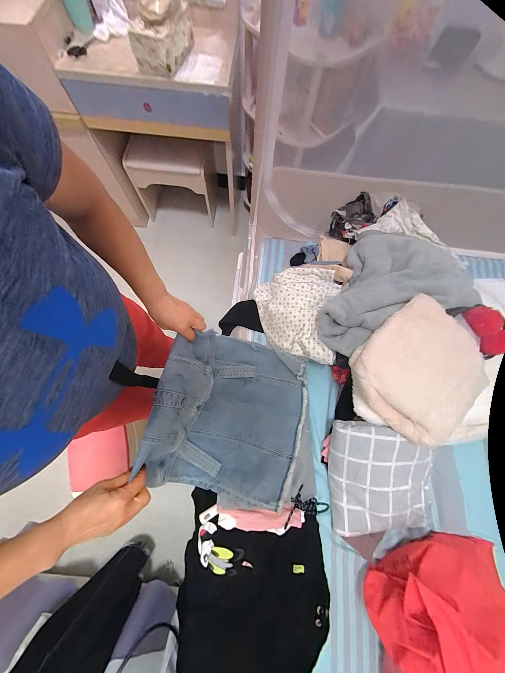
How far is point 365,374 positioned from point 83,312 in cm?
52.6

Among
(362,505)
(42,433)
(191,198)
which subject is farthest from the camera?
(191,198)

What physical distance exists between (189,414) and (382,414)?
0.481m

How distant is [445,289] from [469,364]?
0.189m

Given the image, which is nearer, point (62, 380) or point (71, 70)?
point (62, 380)

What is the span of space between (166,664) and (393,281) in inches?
50.37

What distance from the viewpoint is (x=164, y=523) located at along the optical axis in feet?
3.391

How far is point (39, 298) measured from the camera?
0.182 metres

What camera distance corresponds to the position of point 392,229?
704mm

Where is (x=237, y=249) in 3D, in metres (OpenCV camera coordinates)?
(-0.107, -0.604, 1.507)

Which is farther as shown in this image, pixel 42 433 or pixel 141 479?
pixel 141 479

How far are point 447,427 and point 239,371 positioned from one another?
0.526 meters

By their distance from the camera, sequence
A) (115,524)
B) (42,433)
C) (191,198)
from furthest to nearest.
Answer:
1. (191,198)
2. (115,524)
3. (42,433)

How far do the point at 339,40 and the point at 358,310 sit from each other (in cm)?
109.3

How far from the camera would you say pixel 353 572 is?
0.590m

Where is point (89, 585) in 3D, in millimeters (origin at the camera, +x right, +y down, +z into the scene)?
(-590, 905, 791)

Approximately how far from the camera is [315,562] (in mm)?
596

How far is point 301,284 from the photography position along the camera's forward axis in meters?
0.687

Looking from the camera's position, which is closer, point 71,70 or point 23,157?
point 23,157

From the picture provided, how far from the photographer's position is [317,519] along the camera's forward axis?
2.026 ft

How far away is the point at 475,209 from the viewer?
71.4cm

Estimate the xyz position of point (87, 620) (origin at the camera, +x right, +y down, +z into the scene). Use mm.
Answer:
(-533, 918, 703)

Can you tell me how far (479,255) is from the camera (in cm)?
89.0
